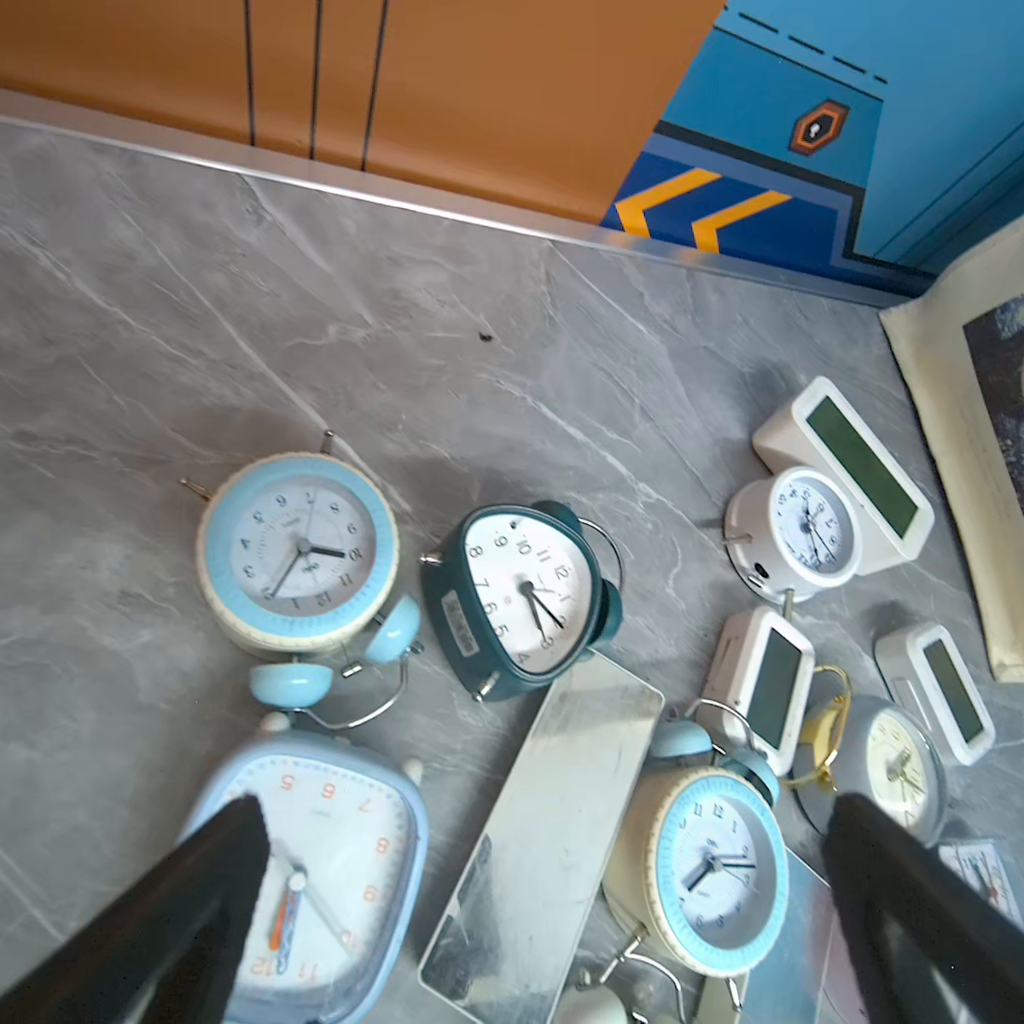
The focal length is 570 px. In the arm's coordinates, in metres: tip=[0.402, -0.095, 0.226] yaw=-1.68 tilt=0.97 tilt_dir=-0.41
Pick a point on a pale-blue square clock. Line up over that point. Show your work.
Pale-blue square clock: pixel (363, 851)
Where the gripper would land: (387, 805)
Gap right in the image ≈ -0.006 m
Gap up in the image ≈ -0.016 m
Image right, in the arm's axes = (cos(yaw), sin(yaw)) = (cos(-1.68), sin(-1.68)) = (-0.109, -0.994)
Image up, in the arm's axes = (-sin(yaw), cos(yaw)) = (0.994, -0.109)
Move = gap right · image right + gap up · image up = -0.006 · (-0.109, -0.994) + (-0.016) · (0.994, -0.109) = (-0.015, 0.008) m
Target = tip + move = (0.402, -0.095) + (-0.015, 0.008) = (0.387, -0.087) m
Distance to move = √((-0.015)² + 0.008²) = 0.017 m
Lined up before the move (within 0.02 m)? 0.017 < 0.02, so yes
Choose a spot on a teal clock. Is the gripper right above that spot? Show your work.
Teal clock: pixel (520, 602)
Where the gripper would land: (387, 805)
Gap right in the image ≈ 0.054 m
Gap up in the image ≈ 0.084 m
Image right, in the arm's axes = (cos(yaw), sin(yaw)) = (cos(-1.68), sin(-1.68)) = (-0.109, -0.994)
Image up, in the arm's axes = (-sin(yaw), cos(yaw)) = (0.994, -0.109)
Move = gap right · image right + gap up · image up = 0.054 · (-0.109, -0.994) + 0.084 · (0.994, -0.109) = (0.078, -0.063) m
Target = tip + move = (0.402, -0.095) + (0.078, -0.063) = (0.480, -0.158) m
Distance to move = √(0.078² + (-0.063)²) = 0.100 m
Lined up (within 0.02 m)? 0.100 ≥ 0.02, so no
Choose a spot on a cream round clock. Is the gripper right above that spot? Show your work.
Cream round clock: pixel (715, 875)
Where the gripper would land: (387, 805)
Gap right in the image ≈ 0.160 m
Gap up in the image ≈ -0.031 m
Image right, in the arm's axes = (cos(yaw), sin(yaw)) = (cos(-1.68), sin(-1.68)) = (-0.109, -0.994)
Image up, in the arm's axes = (-sin(yaw), cos(yaw)) = (0.994, -0.109)
Move = gap right · image right + gap up · image up = 0.160 · (-0.109, -0.994) + (-0.031) · (0.994, -0.109) = (-0.048, -0.156) m
Target = tip + move = (0.402, -0.095) + (-0.048, -0.156) = (0.354, -0.251) m
Distance to move = √((-0.048)² + (-0.156)²) = 0.163 m
Lined up (within 0.02 m)? 0.163 ≥ 0.02, so no
